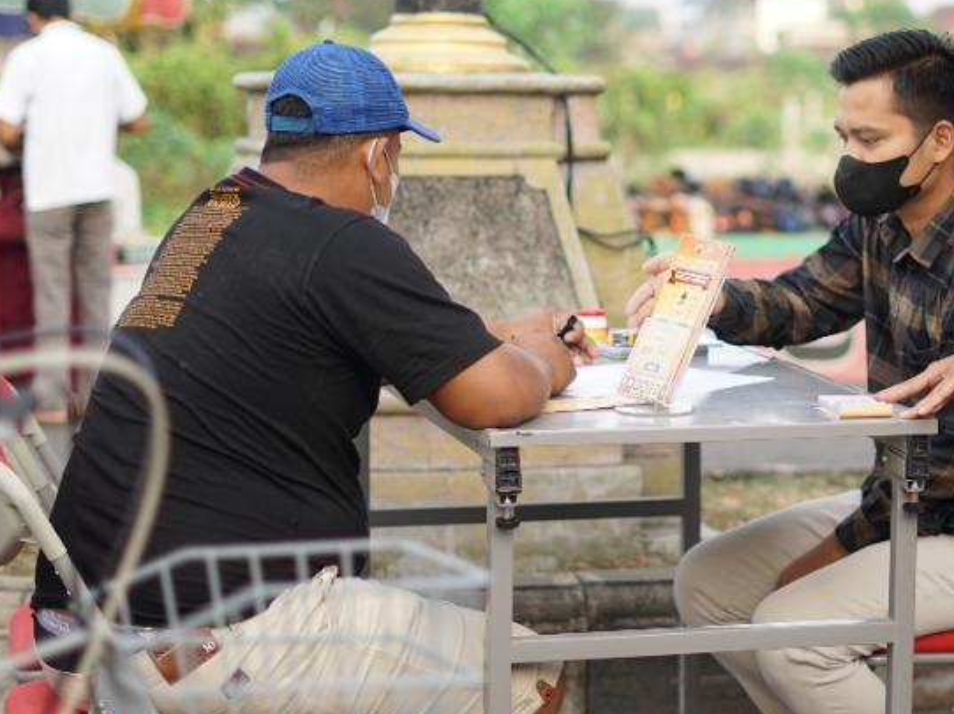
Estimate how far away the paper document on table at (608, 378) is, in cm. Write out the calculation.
Edge pixels: (553, 398), (768, 381)
Real size ≈ 39.9 cm
Size in pixels = √((768 − 553)² + (398 − 381)²) = 216 px
Focal length ≈ 2290 px
Distance = focal length × real size ÷ size in pixels = 2290 × 39.9 ÷ 216 = 423.0 cm
